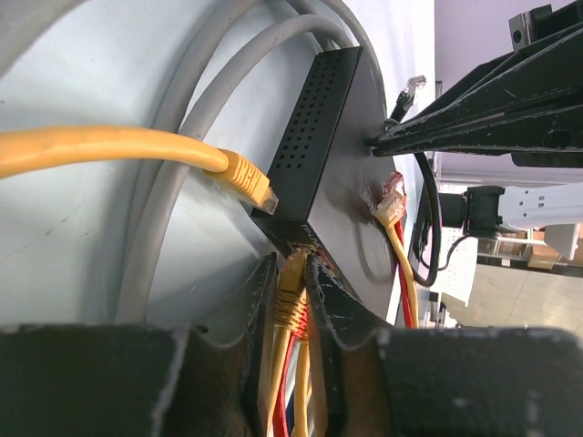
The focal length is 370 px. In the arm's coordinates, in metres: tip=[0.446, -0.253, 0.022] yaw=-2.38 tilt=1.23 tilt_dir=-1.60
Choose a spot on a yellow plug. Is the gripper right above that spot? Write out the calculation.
Yellow plug: pixel (292, 307)
Spot straight below the gripper: (247, 255)
Offset right in the image ≈ -0.002 m
Offset up in the image ≈ -0.019 m
Image right, in the arm's axes = (cos(yaw), sin(yaw)) = (cos(-2.38), sin(-2.38)) = (-0.724, -0.690)
Image up, in the arm's axes = (-sin(yaw), cos(yaw)) = (0.690, -0.724)
Move = offset right * image right + offset up * image up = -0.002 * (-0.724, -0.690) + (-0.019) * (0.690, -0.724) = (-0.012, 0.015) m
New position = tip + move = (0.446, -0.253) + (-0.012, 0.015) = (0.434, -0.238) m
Distance to move = sqrt((-0.012)^2 + 0.015^2) = 0.019 m
Lined up (within 0.02 m)? 0.019 < 0.02, so yes
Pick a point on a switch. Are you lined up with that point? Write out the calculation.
Switch: pixel (342, 183)
Spot straight below the gripper: (247, 255)
Offset right in the image ≈ 0.040 m
Offset up in the image ≈ 0.029 m
Image right, in the arm's axes = (cos(yaw), sin(yaw)) = (cos(-2.38), sin(-2.38)) = (-0.724, -0.690)
Image up, in the arm's axes = (-sin(yaw), cos(yaw)) = (0.690, -0.724)
Move = offset right * image right + offset up * image up = 0.040 * (-0.724, -0.690) + 0.029 * (0.690, -0.724) = (-0.009, -0.049) m
New position = tip + move = (0.446, -0.253) + (-0.009, -0.049) = (0.437, -0.302) m
Distance to move = sqrt((-0.009)^2 + (-0.049)^2) = 0.050 m
Lined up (within 0.02 m)? 0.050 >= 0.02, so no
